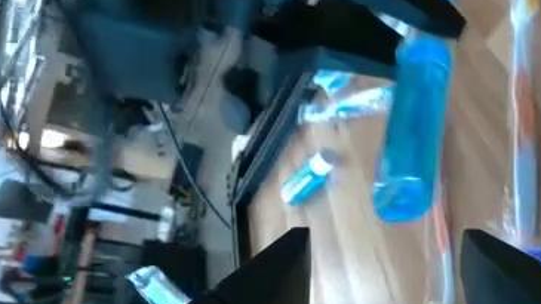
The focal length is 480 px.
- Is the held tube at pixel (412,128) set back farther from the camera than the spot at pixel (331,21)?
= no
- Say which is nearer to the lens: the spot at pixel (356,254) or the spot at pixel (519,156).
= spot at pixel (519,156)
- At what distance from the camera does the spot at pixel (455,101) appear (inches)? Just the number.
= 13.9
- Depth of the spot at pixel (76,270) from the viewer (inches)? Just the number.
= 145.2
